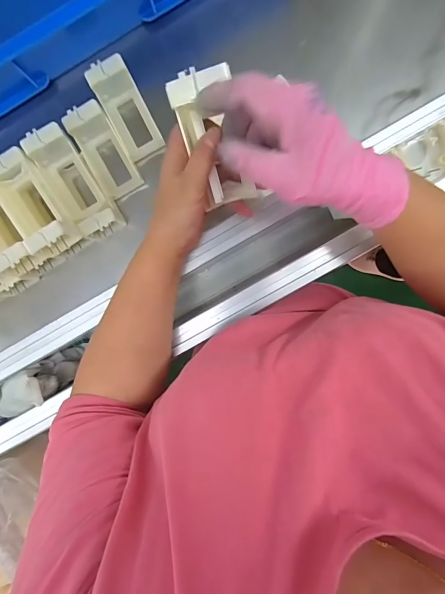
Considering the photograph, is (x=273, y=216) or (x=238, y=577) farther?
(x=273, y=216)

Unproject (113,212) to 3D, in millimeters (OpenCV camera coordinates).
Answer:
(-140, -107, 465)

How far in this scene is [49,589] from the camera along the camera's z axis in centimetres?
17.4

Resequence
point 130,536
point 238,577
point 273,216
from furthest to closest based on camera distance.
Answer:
point 273,216 → point 130,536 → point 238,577

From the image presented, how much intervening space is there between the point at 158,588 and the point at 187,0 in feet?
2.016

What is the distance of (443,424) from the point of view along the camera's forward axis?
0.609 feet

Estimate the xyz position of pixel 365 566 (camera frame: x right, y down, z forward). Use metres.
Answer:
(0.071, 0.135, 0.165)

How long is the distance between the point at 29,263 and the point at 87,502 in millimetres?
330

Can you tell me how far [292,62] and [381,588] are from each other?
0.633 m

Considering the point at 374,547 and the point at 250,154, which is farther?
the point at 250,154

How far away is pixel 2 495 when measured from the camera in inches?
16.65

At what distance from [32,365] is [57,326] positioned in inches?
2.58

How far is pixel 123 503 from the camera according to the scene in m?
0.204

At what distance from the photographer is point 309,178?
255 mm

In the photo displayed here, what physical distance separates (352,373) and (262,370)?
64 millimetres

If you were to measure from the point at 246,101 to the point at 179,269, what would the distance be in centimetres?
14.9

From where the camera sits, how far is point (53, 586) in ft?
0.570

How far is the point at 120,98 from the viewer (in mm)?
482

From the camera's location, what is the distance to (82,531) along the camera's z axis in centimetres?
19.6

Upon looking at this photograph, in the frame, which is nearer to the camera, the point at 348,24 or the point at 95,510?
the point at 95,510

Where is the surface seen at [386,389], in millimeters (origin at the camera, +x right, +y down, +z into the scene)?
(102, 58, 213)

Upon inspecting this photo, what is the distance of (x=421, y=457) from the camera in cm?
18.1

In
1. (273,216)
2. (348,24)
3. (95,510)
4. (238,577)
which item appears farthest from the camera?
(348,24)
